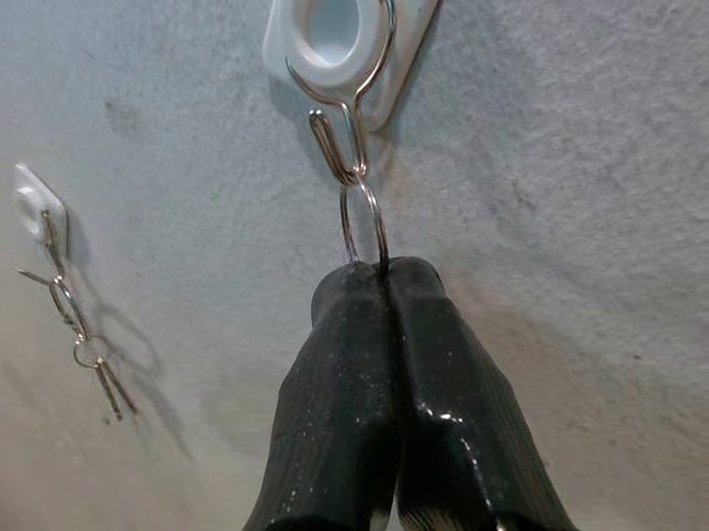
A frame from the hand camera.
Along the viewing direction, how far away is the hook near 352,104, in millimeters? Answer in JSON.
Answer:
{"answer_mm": 109}
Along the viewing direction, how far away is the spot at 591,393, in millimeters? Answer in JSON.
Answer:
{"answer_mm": 114}
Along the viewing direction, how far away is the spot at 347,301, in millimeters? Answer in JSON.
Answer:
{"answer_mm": 76}
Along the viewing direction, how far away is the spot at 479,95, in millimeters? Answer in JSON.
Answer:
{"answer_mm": 98}
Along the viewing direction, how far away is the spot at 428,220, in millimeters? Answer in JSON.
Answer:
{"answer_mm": 117}
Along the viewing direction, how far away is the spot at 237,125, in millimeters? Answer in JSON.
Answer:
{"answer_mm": 139}
